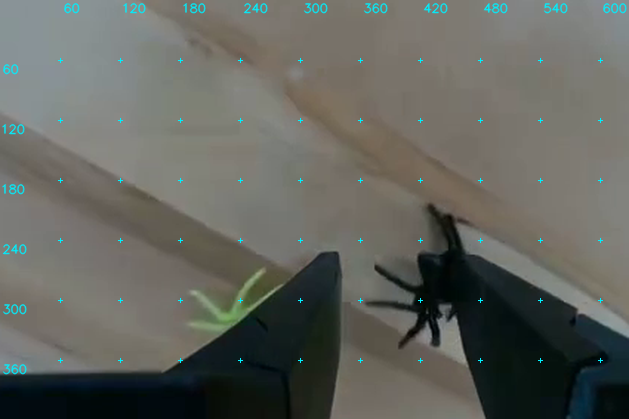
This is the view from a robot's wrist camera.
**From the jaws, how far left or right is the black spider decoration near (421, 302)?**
Right: 0.004 m.

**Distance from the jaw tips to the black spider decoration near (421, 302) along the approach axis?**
0.005 m.

